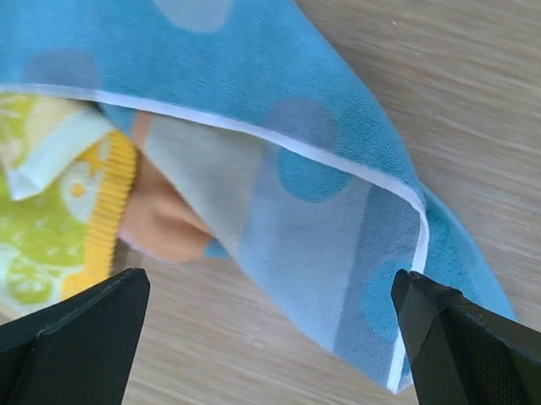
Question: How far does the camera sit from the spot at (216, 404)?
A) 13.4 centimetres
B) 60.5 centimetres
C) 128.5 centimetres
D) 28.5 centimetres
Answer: D)

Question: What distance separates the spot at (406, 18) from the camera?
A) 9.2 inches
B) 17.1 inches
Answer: A)

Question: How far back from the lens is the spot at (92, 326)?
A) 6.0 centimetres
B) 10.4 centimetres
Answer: B)

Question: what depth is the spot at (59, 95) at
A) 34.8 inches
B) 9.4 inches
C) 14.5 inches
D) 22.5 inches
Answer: B)

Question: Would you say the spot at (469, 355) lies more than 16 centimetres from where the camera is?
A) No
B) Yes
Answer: A)

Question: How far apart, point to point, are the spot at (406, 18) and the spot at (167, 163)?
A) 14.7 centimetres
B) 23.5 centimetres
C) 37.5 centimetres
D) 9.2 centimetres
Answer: A)

